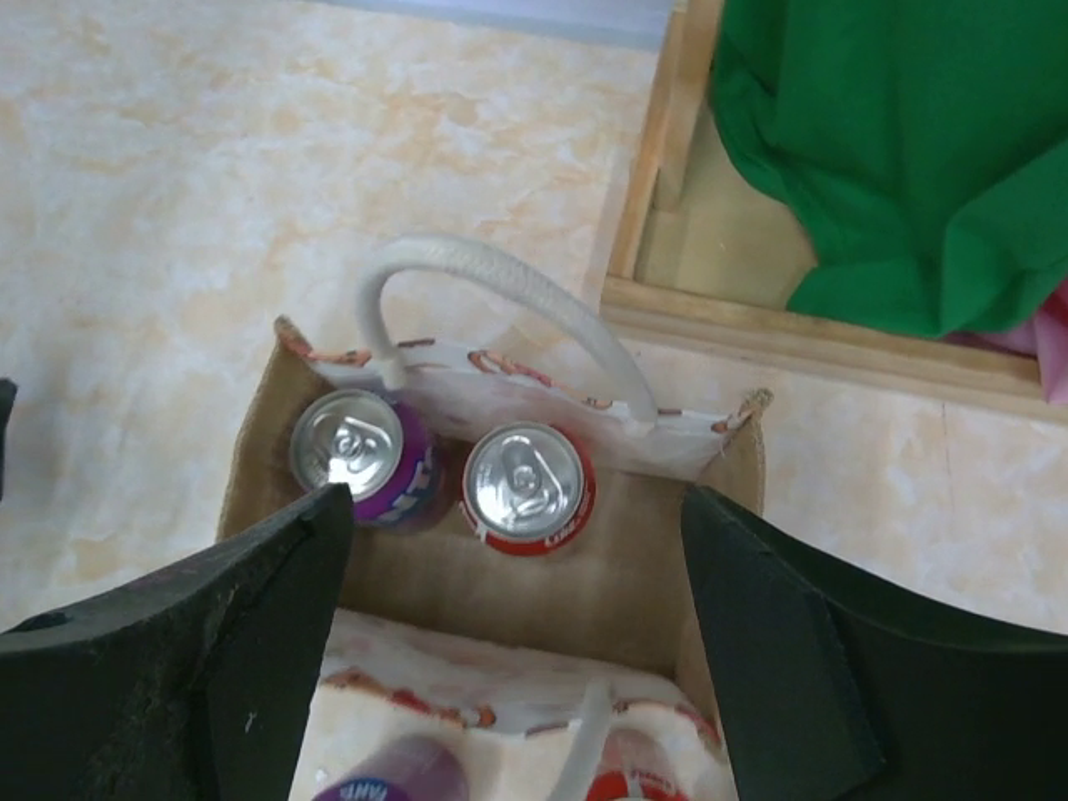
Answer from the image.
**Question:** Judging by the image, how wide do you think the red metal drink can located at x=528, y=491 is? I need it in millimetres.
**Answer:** 60mm

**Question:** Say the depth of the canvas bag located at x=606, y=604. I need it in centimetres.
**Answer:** 38.4cm

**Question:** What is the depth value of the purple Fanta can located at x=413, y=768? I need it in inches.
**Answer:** 12.4in

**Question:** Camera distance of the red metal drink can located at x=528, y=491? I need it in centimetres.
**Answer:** 29.2cm

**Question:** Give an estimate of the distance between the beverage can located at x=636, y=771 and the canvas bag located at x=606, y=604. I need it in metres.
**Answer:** 0.116m

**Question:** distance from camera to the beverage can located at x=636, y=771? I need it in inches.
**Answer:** 10.8in

